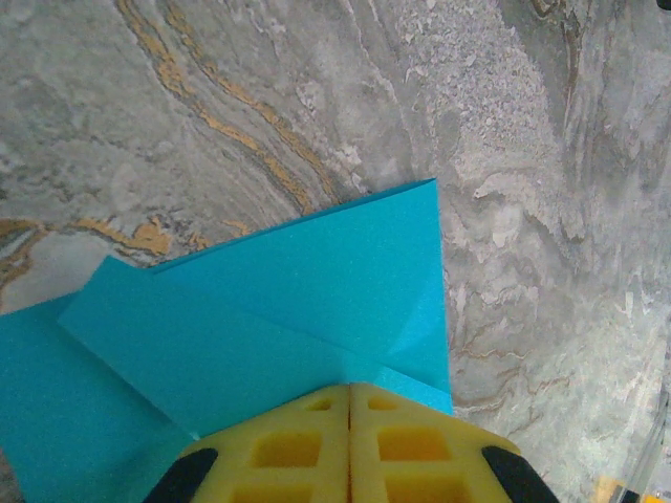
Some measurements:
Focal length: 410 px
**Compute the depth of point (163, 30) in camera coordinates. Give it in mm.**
Depth: 60mm.

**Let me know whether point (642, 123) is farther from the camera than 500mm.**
No.

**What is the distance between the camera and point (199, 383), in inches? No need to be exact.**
I'd say 3in.

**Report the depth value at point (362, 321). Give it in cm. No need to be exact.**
Estimated at 9cm.

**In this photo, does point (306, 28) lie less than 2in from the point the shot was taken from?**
No.

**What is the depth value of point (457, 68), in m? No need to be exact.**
Somewhere near 0.11m.

